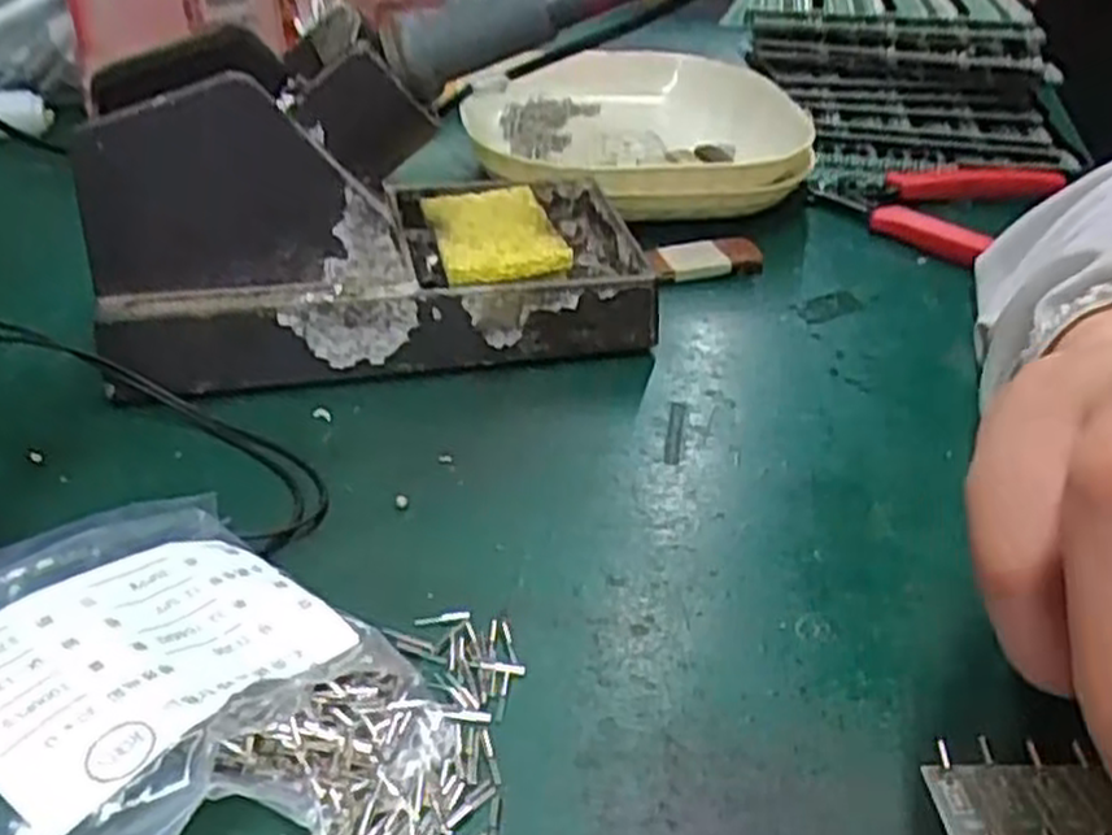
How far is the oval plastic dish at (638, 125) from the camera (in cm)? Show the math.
Edge pixels: (467, 134), (815, 134)
True span ≈ 15.0 cm
Span in pixels = 815 - 467 = 348 px
Focal length ≈ 980 px
Distance from the camera = focal length * true span / span in pixels = 980 * 15.0 / 348 = 42.2 cm
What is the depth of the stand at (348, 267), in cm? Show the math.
Edge pixels: (95, 333), (655, 278)
True span ≈ 16.7 cm
Span in pixels = sqrt((655 - 95)^2 + (333 - 278)^2) = 563 px
Distance from the camera = focal length * true span / span in pixels = 980 * 16.7 / 563 = 29.1 cm
